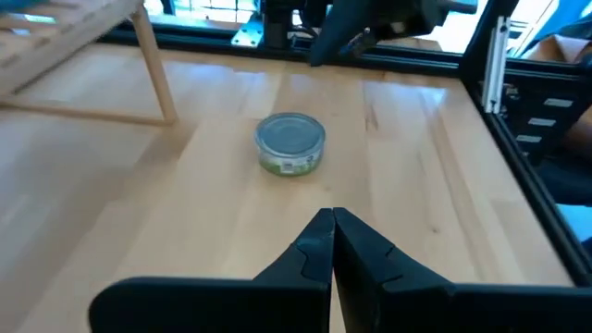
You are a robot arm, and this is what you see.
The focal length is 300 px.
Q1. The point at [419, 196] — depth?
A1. It's about 34 cm away.

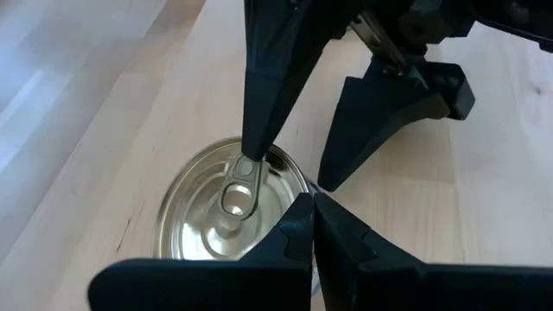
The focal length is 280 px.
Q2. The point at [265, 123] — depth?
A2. It's about 11 cm away.

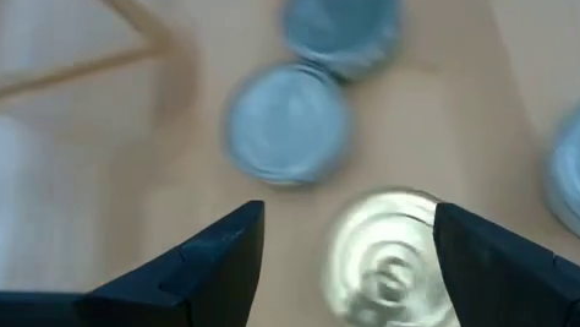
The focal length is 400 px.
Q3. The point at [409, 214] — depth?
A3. It's about 21 cm away.

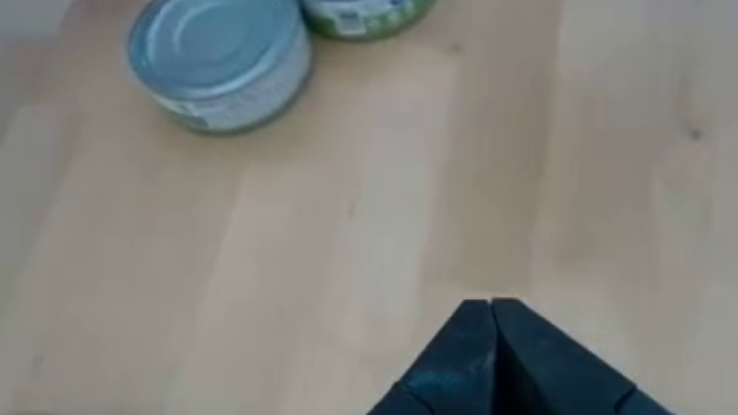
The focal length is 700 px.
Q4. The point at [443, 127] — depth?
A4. It's about 33 cm away.

